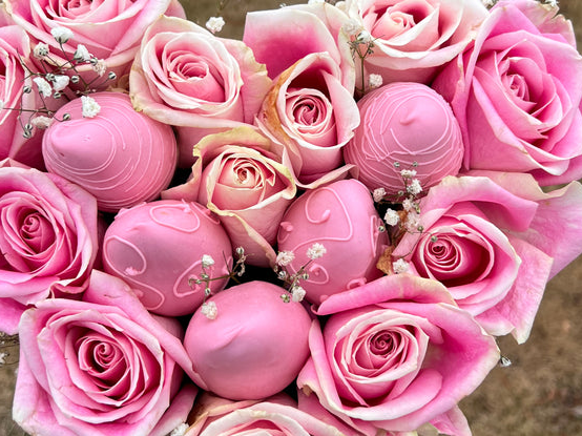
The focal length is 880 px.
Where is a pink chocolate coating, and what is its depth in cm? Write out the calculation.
Pixel: (111, 151)
Opposite edges: (46, 129), (173, 171)
Size in pixels = √((173 − 46)² + (171 − 129)²) = 134 px
True size ≈ 4.6 cm
Depth = focal length × true size / size in pixels = 880 × 4.6 / 134 = 30.2 cm
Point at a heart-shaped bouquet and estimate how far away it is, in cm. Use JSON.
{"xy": [255, 221], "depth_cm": 30.6}
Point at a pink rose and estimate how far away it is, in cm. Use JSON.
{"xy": [98, 378], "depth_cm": 30.0}
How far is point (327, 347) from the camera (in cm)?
30.4
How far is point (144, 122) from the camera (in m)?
0.31
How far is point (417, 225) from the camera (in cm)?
30.6
